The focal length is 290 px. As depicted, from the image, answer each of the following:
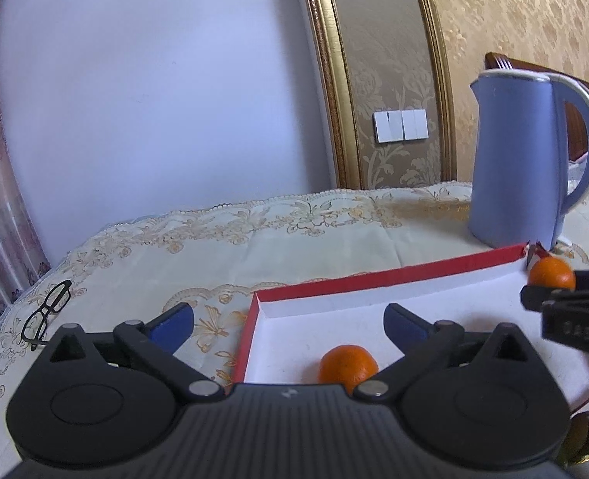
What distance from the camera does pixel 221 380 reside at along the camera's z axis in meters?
0.219

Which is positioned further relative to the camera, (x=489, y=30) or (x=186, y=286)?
(x=489, y=30)

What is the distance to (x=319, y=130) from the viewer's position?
836 mm

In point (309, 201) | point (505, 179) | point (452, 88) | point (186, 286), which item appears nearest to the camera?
point (505, 179)

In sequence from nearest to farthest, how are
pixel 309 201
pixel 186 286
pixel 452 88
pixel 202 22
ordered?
pixel 186 286 < pixel 309 201 < pixel 202 22 < pixel 452 88

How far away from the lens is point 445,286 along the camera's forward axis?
26.4 centimetres

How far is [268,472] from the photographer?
3.7 centimetres

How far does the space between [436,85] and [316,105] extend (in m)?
0.383

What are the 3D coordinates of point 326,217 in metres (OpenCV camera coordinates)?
(0.053, -0.038, 0.481)

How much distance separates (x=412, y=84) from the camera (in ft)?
2.326

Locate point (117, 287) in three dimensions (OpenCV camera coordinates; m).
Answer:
(-0.274, 0.075, 0.386)

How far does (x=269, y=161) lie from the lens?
0.864 meters

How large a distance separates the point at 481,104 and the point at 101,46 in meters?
1.053

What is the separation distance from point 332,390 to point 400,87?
858mm

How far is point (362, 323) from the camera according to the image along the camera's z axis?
0.254 meters

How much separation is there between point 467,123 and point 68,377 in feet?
3.539

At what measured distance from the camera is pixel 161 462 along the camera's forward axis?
0.035 meters

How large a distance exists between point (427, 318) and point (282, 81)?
767mm

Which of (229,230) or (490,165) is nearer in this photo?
(490,165)

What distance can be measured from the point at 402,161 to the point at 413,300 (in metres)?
0.648

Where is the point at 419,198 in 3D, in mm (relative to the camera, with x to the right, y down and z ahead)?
(230, -74, 494)

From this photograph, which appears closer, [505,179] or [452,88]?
[505,179]

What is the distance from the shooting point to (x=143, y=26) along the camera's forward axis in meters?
0.631
